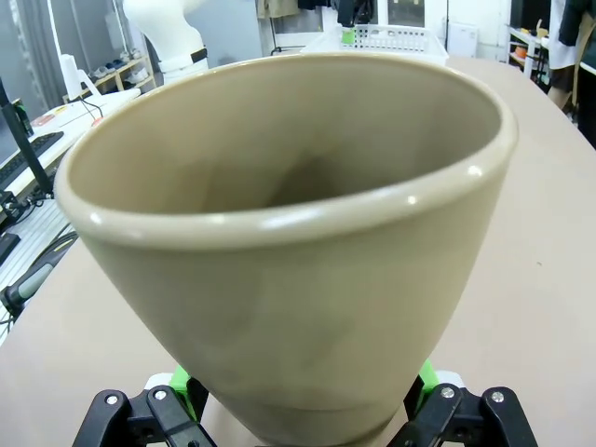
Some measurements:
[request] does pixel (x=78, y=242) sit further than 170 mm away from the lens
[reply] Yes.
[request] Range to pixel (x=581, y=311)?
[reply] Around 17.7 cm.
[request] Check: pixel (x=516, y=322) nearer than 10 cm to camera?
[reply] No.
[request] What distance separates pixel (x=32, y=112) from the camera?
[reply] Maybe 185.9 cm.
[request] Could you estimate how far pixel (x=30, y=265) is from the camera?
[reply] Maybe 48.8 cm.
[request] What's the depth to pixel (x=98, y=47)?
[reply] Maybe 234.3 cm.
